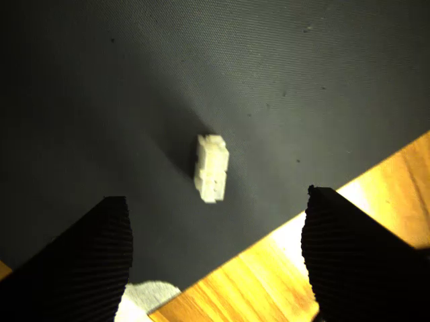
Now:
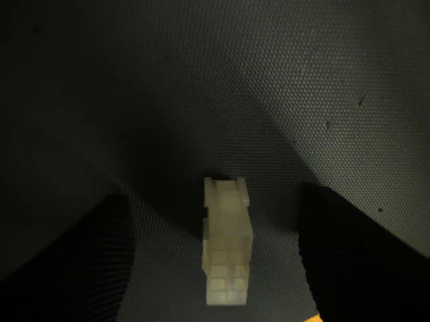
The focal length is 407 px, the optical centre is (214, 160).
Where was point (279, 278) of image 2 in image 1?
[232, 188]
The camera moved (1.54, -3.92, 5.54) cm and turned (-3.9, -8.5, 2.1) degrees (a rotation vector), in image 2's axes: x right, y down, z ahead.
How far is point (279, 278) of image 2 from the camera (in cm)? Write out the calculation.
Match in image 1: (232, 188)
Lens distortion: small
Corrected for the turn = (232, 188) rotated by (3.9, 8.5, -2.1) degrees = (294, 159)
Parallax in y = 159 - 278 = -119 px
Pixels from centre = 159 - 160 = -1 px
Depth = (focal length * move down - pixels from centre * move ahead) / parallax = (407 * (-3.92) - (-1) * 5.54) / (-119) = (-1595.44 - (-5.54)) / (-119) = -1589.9 / (-119) = 13.4 cm
